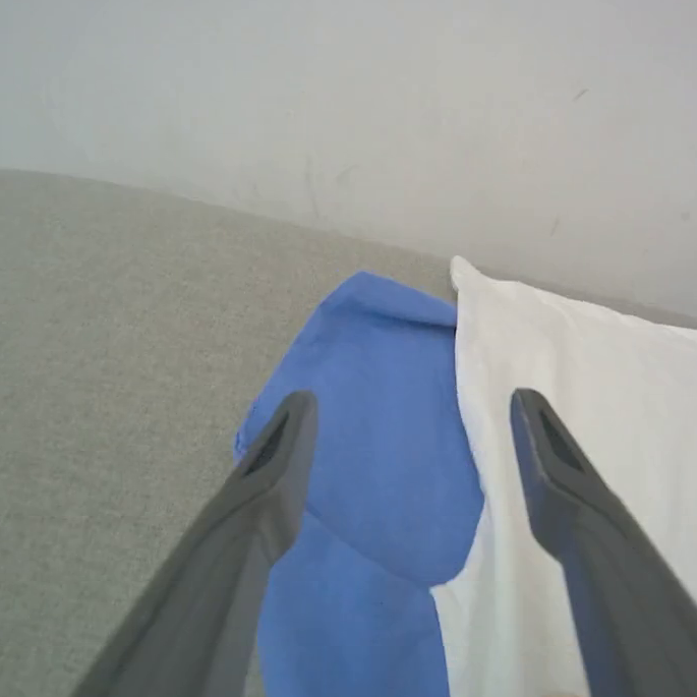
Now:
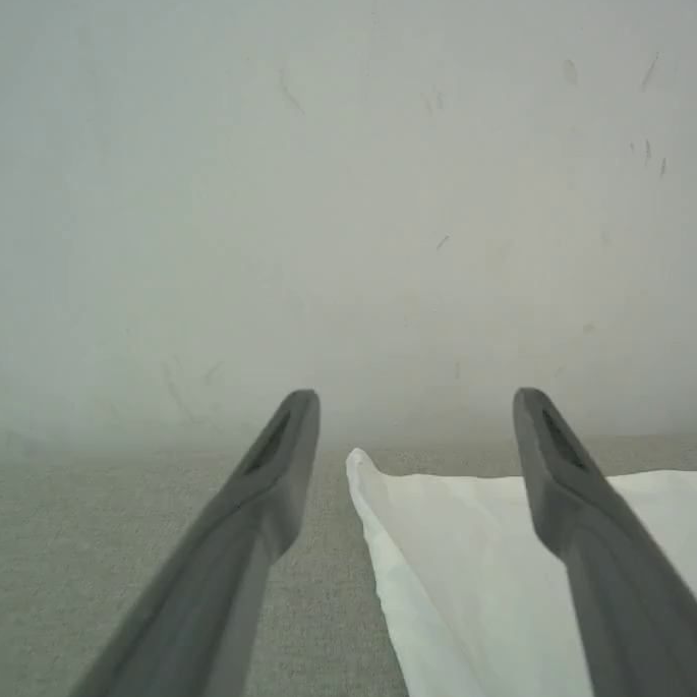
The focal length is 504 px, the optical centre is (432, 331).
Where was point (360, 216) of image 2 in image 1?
[515, 50]
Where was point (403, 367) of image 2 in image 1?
[507, 210]
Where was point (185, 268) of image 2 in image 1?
[352, 66]
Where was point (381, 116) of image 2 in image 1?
out of view
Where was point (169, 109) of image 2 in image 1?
out of view
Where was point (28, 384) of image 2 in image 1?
[193, 146]
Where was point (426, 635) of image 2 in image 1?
[514, 369]
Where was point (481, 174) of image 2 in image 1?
[635, 34]
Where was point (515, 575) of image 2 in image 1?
[584, 358]
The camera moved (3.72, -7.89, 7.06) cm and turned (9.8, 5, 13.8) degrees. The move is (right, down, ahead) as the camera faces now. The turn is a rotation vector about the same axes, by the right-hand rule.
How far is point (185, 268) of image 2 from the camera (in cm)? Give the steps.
Same point in image 1: (352, 66)
Lens distortion: small
With the camera's turn undone = (352, 66) rotated by (-9.8, -5, -13.8) degrees = (265, 193)
Shift in x = 265 - 185 = 80 px
Pixels from centre = 265 - 432 = -167 px
Depth = (focal length × move right - pixels from centre × move ahead) / shift = (504 × 3.72 - (-167) × 7.06) / 80 = (1874.88 - (-1179.02)) / 80 = 3053.9 / 80 = 38.2 cm
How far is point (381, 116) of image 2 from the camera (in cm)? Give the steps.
Same point in image 1: out of view, so can't triangulate
Depth by eye ≈ 35.0 cm
